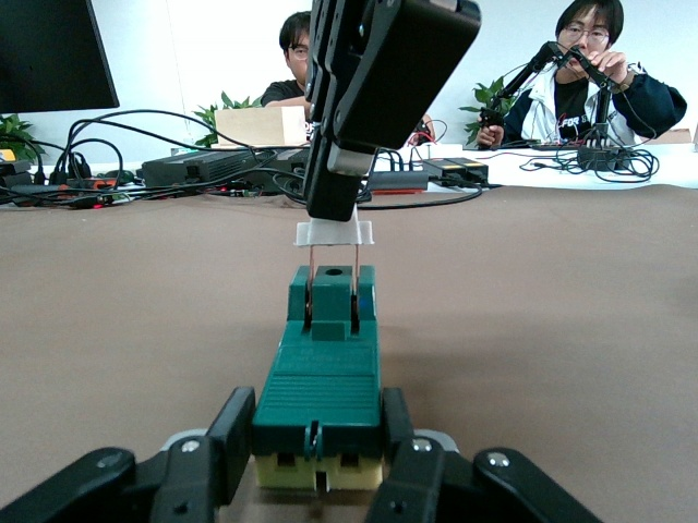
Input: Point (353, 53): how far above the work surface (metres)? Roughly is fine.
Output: approx. 0.15 m
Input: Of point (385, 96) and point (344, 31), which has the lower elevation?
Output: point (385, 96)
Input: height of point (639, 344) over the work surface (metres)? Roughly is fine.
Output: approx. 0.00 m
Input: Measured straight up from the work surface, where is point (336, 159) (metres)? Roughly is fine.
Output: approx. 0.11 m
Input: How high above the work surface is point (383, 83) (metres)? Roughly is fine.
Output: approx. 0.13 m
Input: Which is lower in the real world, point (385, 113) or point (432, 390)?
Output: point (432, 390)
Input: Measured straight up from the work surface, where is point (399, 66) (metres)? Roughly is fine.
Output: approx. 0.14 m
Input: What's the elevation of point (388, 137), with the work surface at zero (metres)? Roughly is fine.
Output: approx. 0.11 m
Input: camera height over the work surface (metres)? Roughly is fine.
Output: approx. 0.13 m
